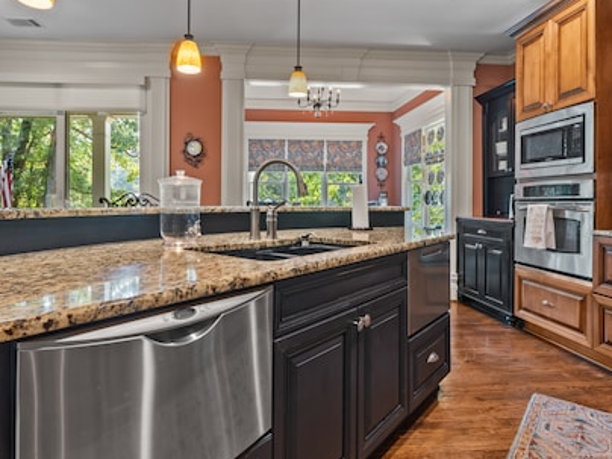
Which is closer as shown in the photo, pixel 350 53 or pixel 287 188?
pixel 350 53

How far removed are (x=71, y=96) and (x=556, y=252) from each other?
455cm

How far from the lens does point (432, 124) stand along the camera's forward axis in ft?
18.9

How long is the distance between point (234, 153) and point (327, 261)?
3045mm

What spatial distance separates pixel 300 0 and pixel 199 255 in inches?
97.3

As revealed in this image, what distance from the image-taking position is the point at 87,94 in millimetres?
4003

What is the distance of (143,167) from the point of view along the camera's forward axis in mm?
4093

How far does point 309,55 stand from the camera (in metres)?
4.13

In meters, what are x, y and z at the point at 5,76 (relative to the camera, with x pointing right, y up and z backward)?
(-3.04, 1.55, -3.78)

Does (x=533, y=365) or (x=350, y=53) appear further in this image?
(x=350, y=53)

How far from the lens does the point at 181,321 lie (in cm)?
90

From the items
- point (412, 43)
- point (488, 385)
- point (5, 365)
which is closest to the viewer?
point (5, 365)

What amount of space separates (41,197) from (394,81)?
156 inches

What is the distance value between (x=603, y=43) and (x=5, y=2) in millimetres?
4317

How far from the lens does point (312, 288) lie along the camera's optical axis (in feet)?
4.31

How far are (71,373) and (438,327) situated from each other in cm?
183

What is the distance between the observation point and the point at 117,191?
429 cm

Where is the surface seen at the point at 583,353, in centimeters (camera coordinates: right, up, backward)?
(181, -79, -289)

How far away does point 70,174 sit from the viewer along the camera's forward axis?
415cm

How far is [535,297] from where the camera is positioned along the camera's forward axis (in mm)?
3155

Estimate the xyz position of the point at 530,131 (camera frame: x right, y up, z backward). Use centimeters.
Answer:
(167, 75, -311)

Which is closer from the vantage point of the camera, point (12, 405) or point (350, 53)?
point (12, 405)

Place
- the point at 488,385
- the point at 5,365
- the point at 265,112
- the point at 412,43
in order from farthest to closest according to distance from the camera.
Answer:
the point at 265,112 → the point at 412,43 → the point at 488,385 → the point at 5,365
